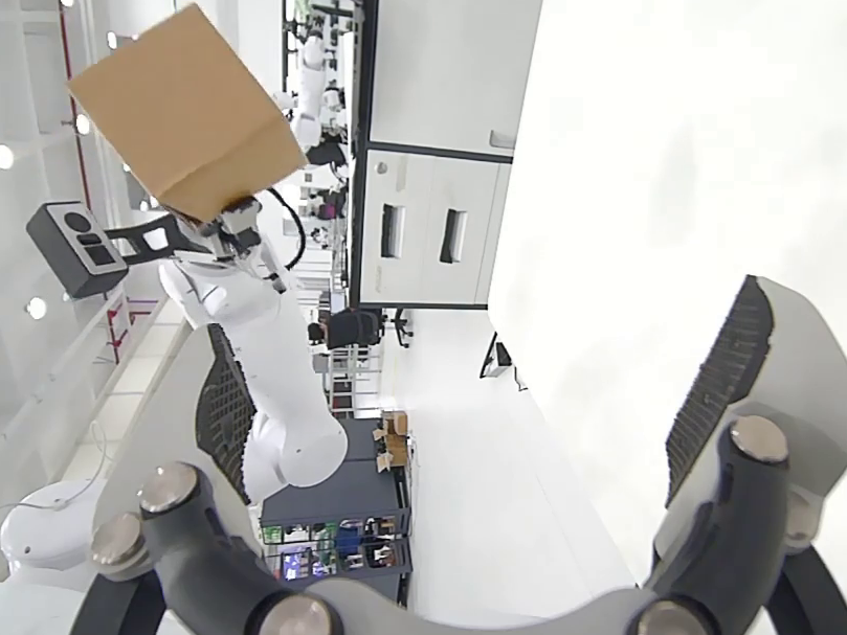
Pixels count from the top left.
Tell me how wide the carton at (183,112) is. (Unit: centimetres) Use a full sentence.
To grasp the carton at (183,112), the gripper must open about 7.8 centimetres.
